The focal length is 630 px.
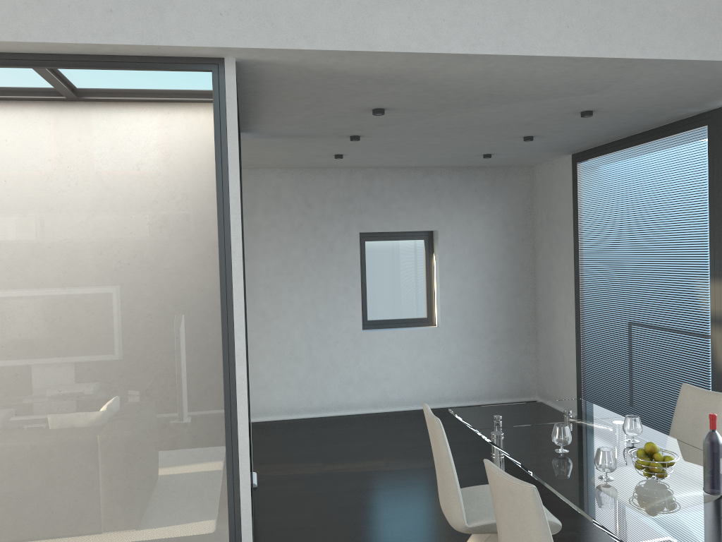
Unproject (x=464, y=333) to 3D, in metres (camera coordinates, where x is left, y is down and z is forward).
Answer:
(-1.17, 0.71, 7.11)

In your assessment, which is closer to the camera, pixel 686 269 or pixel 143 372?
pixel 143 372

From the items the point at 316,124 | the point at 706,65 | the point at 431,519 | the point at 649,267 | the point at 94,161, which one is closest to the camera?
the point at 94,161

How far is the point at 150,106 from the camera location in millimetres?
2887

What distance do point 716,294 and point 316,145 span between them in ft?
10.8

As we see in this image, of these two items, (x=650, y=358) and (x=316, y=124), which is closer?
(x=316, y=124)

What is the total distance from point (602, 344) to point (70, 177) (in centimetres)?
485

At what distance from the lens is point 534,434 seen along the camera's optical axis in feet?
11.3

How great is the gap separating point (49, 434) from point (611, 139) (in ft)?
16.0

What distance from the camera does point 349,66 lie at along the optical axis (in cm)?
314

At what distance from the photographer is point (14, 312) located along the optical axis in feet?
9.20

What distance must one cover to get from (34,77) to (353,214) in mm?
4292

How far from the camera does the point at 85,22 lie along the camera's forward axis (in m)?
2.69

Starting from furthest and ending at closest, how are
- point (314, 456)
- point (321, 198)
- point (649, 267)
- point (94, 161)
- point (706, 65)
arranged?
point (321, 198) → point (314, 456) → point (649, 267) → point (706, 65) → point (94, 161)

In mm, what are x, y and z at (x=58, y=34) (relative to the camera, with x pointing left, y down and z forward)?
(1289, -1006, 2668)

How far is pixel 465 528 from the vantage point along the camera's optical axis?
2969mm

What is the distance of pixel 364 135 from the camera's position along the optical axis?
16.4ft

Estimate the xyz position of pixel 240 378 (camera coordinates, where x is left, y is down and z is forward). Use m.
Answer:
(0.58, 0.51, 2.98)

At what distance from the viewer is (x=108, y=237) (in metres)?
2.87

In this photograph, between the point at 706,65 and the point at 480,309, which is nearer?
the point at 706,65

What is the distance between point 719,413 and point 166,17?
336cm

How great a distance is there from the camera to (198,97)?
9.59 feet

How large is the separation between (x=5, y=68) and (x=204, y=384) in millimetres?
1668
